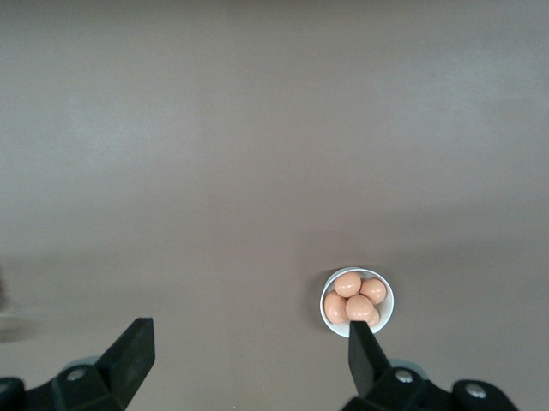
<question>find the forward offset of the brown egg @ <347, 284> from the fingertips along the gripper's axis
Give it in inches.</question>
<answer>around 13.6 inches</answer>
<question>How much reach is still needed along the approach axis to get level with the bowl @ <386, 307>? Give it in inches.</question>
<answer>around 14.1 inches</answer>
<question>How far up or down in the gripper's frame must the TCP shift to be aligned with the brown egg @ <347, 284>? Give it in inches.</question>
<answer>4.1 inches down</answer>
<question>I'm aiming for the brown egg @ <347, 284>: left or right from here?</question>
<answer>right</answer>
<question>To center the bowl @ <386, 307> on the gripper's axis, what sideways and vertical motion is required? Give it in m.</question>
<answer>0.193 meters to the right / 0.147 meters down</answer>
